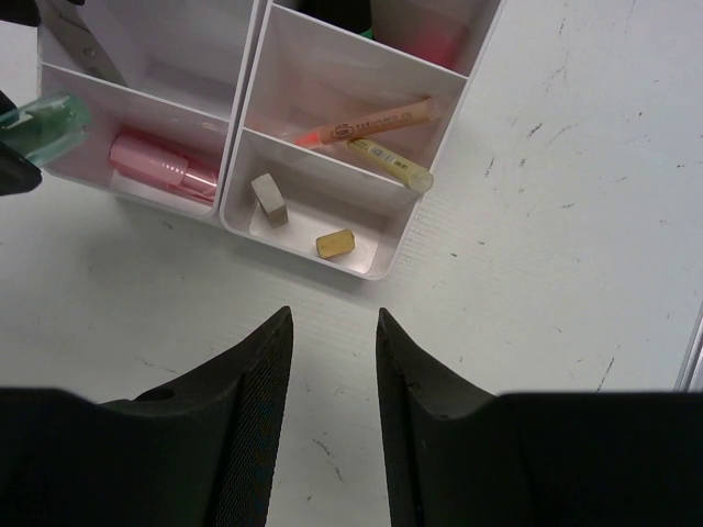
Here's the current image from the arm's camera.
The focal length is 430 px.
**Question:** Tell me the distance from the viewpoint to the surface at (642, 479). (in inches)
**Answer:** 1.2 in

**Question:** How far into the scene is the surface at (664, 103), counting from the camera (inches)?
**Answer:** 12.5 in

**Question:** Give me the depth of the surface at (141, 198). (in inches)
**Answer:** 10.3 in

